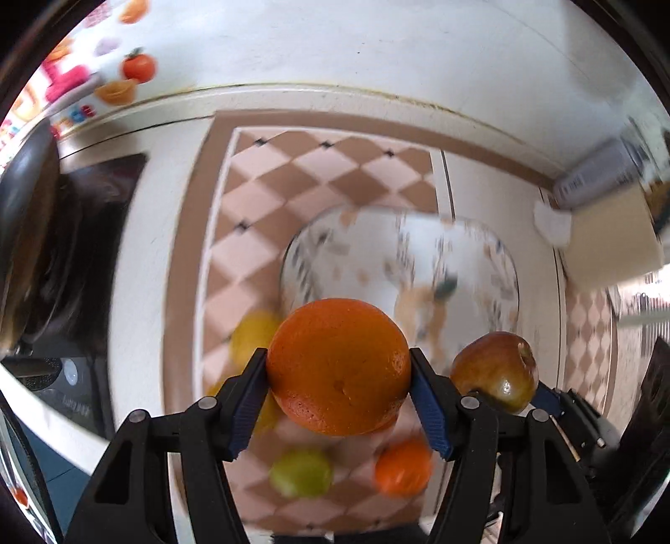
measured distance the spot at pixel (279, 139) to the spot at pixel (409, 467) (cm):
41.3
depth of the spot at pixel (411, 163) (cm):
31.5
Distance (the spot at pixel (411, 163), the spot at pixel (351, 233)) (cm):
15.1
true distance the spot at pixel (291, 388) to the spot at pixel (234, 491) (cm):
24.8
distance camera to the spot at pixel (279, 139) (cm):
29.6
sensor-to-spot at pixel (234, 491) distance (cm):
20.7
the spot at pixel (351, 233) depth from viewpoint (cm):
26.6
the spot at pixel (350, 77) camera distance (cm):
24.6
